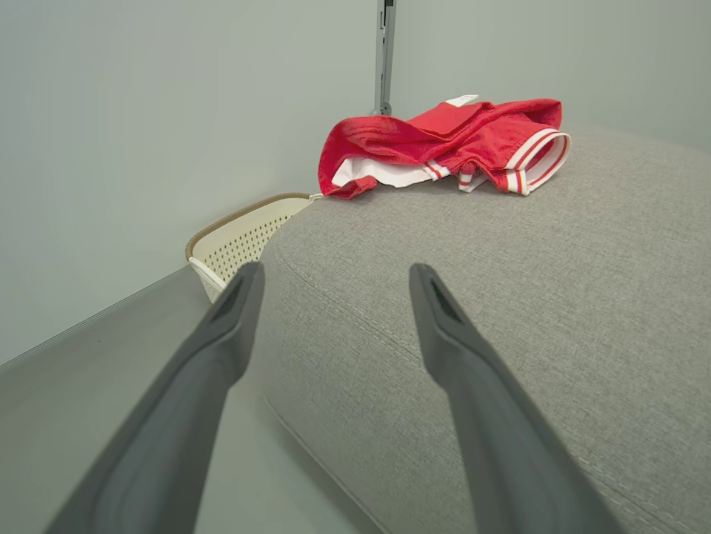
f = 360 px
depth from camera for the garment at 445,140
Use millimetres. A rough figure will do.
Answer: 369 mm
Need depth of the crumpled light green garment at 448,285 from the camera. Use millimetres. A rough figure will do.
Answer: no crumpled light green garment in view
